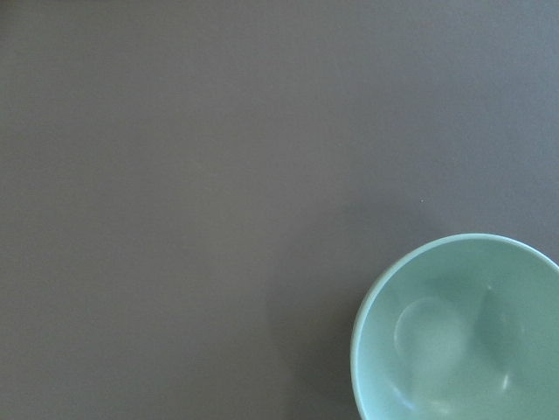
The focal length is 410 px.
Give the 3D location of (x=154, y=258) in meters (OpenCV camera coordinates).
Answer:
(-0.080, 0.029, 0.259)

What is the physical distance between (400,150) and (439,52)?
75 mm

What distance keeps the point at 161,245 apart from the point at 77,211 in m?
0.057

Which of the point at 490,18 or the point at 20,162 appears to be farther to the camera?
the point at 490,18

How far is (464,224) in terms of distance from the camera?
0.895ft

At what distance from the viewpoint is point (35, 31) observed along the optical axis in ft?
0.869

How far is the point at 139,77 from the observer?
267 mm

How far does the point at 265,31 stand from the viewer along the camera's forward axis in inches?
10.79

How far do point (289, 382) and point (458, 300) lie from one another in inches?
4.74

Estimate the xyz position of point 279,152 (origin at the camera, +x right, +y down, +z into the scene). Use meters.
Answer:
(-0.001, -0.039, 0.269)

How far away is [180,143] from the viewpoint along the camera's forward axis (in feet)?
0.870

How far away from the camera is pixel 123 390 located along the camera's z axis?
252 millimetres

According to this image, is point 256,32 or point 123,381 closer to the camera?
point 123,381

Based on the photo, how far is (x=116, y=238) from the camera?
0.259 meters

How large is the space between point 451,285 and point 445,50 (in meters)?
0.160

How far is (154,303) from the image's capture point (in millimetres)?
257

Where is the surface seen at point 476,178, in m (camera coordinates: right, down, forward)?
(0.133, -0.023, 0.275)

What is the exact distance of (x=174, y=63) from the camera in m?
0.269

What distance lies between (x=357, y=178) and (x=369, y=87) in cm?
6.2

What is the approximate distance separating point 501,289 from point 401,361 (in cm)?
7.5

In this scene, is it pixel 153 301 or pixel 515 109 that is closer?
pixel 153 301
